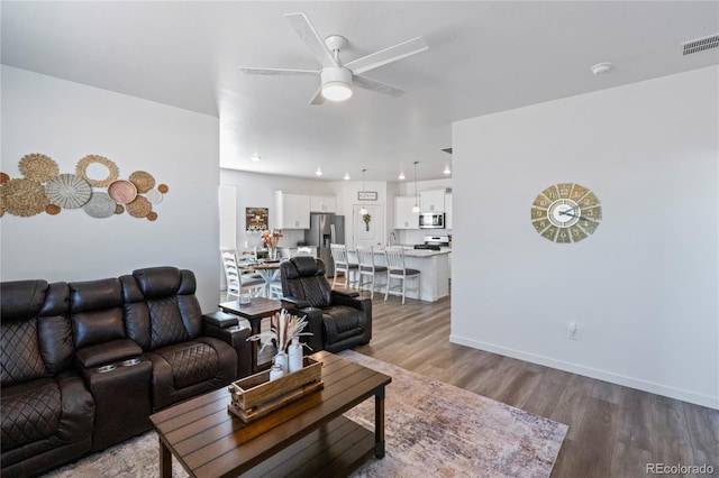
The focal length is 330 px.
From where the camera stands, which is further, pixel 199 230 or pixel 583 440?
pixel 199 230

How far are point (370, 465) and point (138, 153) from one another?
11.7 ft

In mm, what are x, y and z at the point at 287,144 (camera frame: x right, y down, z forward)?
(-1144, -1499, 5207)

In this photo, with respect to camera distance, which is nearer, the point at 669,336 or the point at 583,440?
the point at 583,440

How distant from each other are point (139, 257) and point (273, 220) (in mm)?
5022

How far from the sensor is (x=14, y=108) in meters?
2.77

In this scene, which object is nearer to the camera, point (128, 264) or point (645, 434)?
point (645, 434)

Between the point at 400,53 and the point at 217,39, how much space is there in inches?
52.0

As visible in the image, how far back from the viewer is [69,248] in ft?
10.0

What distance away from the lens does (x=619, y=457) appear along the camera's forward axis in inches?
83.4

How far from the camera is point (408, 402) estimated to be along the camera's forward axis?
276cm

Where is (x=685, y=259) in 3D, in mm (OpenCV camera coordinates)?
(2779, 177, 2809)

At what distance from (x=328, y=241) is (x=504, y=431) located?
7.13m

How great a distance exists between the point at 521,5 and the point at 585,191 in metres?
2.07

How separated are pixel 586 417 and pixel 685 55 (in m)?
2.86

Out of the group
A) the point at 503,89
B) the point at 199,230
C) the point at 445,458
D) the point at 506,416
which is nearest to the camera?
the point at 445,458

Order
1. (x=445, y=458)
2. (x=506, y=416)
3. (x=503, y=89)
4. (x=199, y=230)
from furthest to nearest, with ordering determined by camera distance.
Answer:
(x=199, y=230) > (x=503, y=89) > (x=506, y=416) > (x=445, y=458)

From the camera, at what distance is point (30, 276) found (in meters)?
2.88

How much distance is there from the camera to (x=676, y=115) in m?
2.84

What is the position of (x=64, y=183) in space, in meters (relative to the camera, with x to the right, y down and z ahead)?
(-2.70, -0.51, 3.02)

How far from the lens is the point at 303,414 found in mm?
1754

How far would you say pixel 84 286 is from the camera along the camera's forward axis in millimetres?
2650

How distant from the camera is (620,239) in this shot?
310 cm
